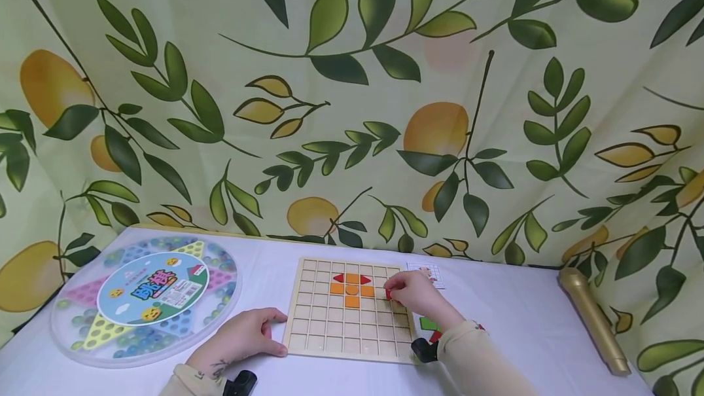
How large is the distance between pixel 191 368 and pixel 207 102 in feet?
1.374

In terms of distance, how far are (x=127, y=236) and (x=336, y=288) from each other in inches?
17.97

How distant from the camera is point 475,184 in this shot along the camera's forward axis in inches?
22.69

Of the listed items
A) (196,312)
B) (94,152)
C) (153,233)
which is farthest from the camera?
(153,233)

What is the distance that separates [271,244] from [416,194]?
33.6cm

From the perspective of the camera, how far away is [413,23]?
1.346 feet

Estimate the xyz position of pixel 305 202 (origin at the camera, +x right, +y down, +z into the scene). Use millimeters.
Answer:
(-96, 11, 620)

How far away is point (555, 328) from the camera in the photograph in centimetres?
56.8

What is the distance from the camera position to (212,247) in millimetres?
621

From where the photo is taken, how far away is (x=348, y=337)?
49.4 cm

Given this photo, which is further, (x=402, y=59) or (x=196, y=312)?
(x=196, y=312)

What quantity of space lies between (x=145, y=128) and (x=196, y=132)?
0.093 metres

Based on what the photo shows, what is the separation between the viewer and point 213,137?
523 mm

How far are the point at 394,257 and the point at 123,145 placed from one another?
588 mm

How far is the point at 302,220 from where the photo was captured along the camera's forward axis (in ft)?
2.128

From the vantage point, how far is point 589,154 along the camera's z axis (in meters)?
0.536

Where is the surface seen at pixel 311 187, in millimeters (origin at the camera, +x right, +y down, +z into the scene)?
(-79, -22, 596)

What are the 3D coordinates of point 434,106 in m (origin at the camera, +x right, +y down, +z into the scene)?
(0.124, -0.153, 0.473)

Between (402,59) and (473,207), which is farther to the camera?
(473,207)

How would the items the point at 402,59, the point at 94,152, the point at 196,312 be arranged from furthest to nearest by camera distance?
the point at 94,152 > the point at 196,312 > the point at 402,59

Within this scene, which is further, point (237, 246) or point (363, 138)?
point (237, 246)

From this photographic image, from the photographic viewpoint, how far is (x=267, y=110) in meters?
0.489

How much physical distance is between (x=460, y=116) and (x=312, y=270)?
0.412 meters
